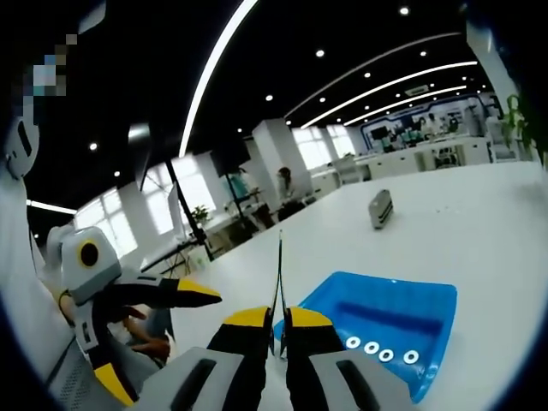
In the depth comparison of the spot at pixel (422, 256) and the spot at pixel (311, 98), the closer one is the spot at pixel (422, 256).
The z-distance from the camera to the spot at pixel (235, 187) is 1.89 m.
The spot at pixel (345, 193) sits deeper in the scene than the spot at pixel (404, 268), by 0.71 m.
In camera coordinates, the spot at pixel (384, 98) has a depth of 3.97 m.
The distance between the lens and the spot at pixel (269, 178) is 4.89 m.
